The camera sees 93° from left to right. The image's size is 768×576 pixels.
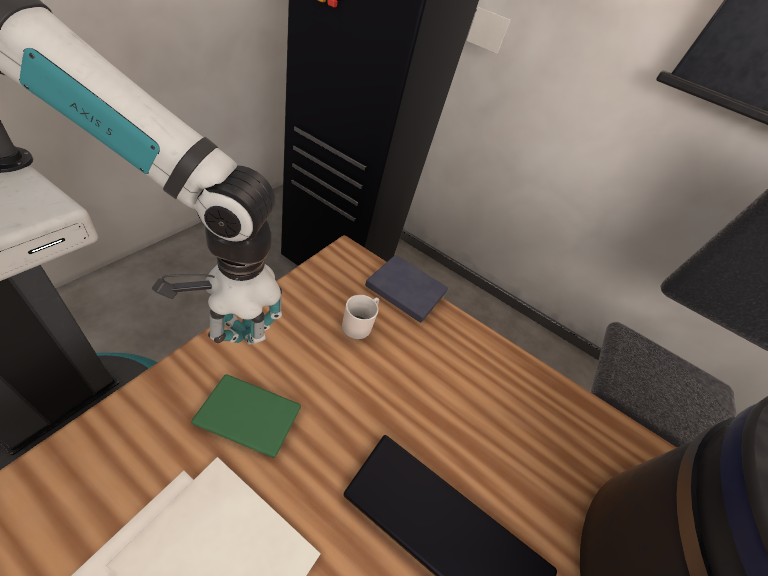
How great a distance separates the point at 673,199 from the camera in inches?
66.51

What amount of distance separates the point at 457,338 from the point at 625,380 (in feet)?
2.681

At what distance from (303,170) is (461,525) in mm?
1532

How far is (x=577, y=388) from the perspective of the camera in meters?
1.097

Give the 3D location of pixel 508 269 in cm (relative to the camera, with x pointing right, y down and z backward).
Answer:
(80.7, -12.0, -236.3)

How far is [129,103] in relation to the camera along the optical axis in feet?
1.141

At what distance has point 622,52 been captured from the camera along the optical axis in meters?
1.523

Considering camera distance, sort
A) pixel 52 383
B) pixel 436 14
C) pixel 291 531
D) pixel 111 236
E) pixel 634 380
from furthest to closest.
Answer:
1. pixel 111 236
2. pixel 634 380
3. pixel 436 14
4. pixel 52 383
5. pixel 291 531

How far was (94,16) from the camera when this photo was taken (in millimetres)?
1326

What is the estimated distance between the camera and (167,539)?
649 millimetres

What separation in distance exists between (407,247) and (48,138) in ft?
6.204

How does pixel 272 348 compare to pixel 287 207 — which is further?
pixel 287 207

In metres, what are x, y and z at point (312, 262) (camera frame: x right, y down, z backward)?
(-0.236, -0.084, -1.202)

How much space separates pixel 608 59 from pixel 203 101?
1902 millimetres

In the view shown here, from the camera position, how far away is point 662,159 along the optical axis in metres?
1.635

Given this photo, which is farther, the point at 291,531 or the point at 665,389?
the point at 665,389

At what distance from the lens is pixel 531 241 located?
85.70 inches

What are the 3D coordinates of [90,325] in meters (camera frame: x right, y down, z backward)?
(-1.344, 0.172, -1.669)

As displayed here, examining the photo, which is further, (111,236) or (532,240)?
(532,240)

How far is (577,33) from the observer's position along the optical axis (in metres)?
1.570

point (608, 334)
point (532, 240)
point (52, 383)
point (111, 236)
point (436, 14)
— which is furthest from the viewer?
point (532, 240)

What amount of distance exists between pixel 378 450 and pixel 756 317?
1476 mm

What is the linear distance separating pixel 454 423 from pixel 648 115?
1.601 metres
